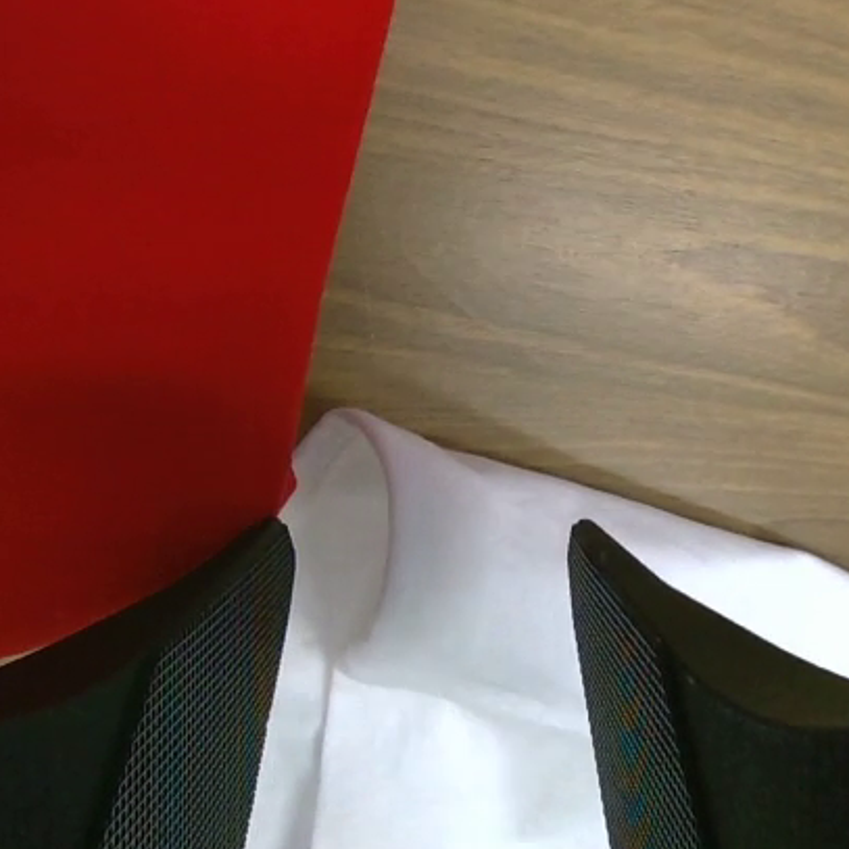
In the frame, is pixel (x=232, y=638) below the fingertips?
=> yes
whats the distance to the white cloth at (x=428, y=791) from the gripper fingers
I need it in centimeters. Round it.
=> approx. 13 cm
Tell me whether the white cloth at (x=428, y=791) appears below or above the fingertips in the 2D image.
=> below
